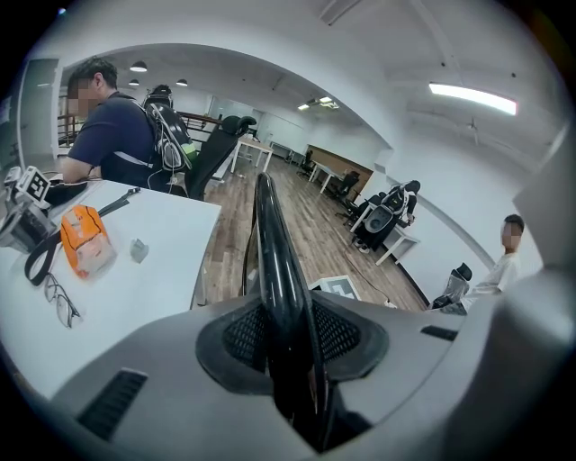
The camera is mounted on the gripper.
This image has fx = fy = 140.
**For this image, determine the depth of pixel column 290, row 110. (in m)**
The camera sees pixel column 290, row 110 at a depth of 4.49 m.

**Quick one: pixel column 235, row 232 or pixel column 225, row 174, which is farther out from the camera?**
Between pixel column 225, row 174 and pixel column 235, row 232, the one lying at greater depth is pixel column 225, row 174.

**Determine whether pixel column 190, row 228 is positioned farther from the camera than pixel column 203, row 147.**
Nope.

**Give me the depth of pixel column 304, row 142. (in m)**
From the viewpoint of this photo, pixel column 304, row 142 is 5.39 m away.

